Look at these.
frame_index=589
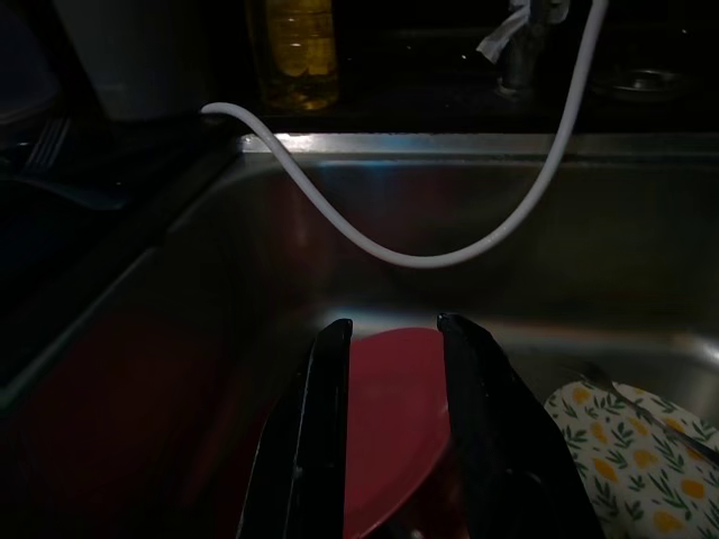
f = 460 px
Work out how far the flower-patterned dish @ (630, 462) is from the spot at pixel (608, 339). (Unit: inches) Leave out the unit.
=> 5.1
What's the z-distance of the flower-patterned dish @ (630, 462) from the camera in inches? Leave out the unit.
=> 13.1
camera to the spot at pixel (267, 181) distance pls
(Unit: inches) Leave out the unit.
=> 15.5
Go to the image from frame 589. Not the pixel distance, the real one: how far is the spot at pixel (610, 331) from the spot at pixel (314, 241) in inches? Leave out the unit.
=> 11.7
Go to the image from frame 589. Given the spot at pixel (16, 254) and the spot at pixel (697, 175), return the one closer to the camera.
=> spot at pixel (16, 254)
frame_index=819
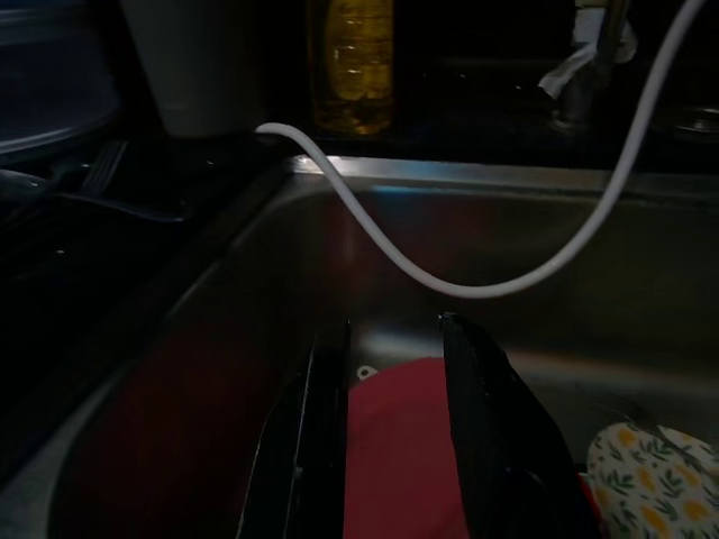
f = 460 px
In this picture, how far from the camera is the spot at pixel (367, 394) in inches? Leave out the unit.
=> 15.9
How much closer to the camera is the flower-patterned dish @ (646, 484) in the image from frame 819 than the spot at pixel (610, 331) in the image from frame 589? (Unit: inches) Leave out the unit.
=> 3.8
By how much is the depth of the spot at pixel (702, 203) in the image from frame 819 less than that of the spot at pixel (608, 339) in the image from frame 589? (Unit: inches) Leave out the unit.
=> 3.2
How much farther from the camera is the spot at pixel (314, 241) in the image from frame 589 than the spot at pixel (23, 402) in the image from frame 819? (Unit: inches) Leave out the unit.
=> 9.1
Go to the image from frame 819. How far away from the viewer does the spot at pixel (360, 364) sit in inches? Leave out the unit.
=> 18.2
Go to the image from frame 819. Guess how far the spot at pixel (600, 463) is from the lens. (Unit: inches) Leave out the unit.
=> 13.5
